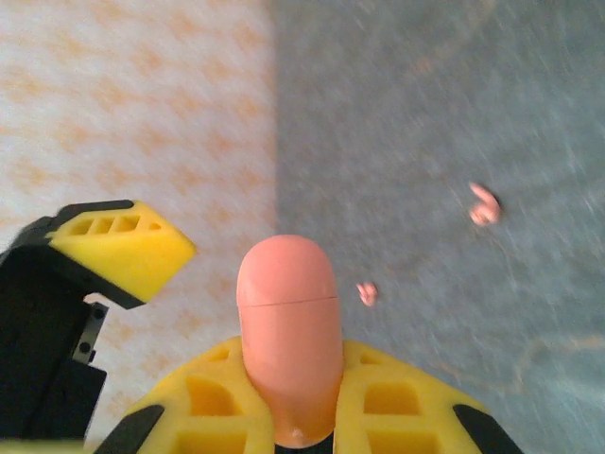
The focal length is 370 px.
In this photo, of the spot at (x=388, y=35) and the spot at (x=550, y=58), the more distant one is the spot at (x=388, y=35).
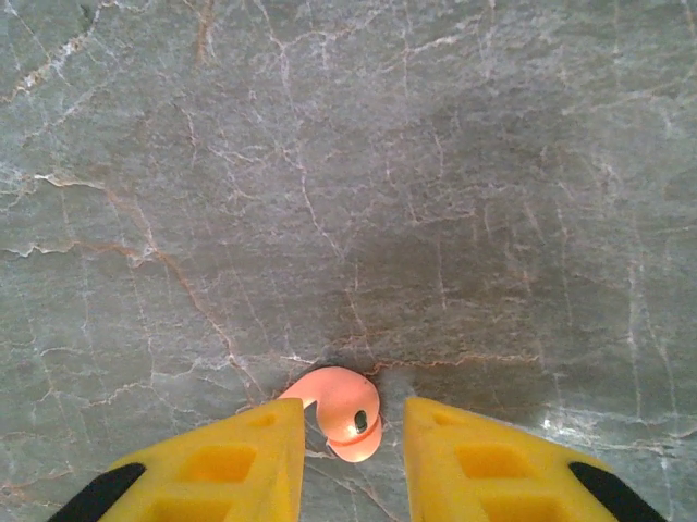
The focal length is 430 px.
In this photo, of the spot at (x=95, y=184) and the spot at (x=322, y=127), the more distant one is the spot at (x=95, y=184).
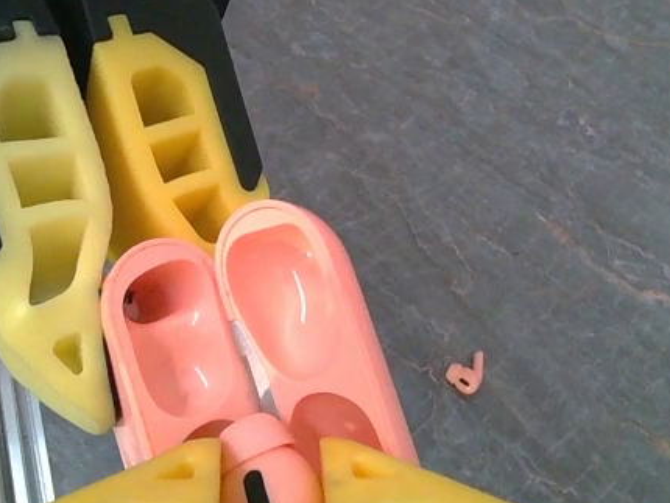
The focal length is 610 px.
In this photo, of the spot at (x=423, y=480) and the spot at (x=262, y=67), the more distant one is the spot at (x=262, y=67).
